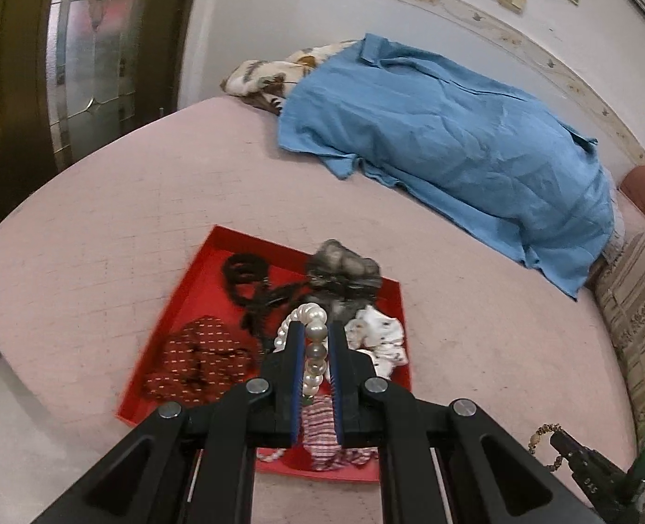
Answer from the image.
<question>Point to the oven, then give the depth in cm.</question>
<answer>not in view</answer>
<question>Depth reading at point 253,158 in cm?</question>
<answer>51.9</answer>
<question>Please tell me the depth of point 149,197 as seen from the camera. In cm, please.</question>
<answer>36.2</answer>
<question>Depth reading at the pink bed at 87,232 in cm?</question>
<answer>28.2</answer>
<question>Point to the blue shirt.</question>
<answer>450,139</answer>
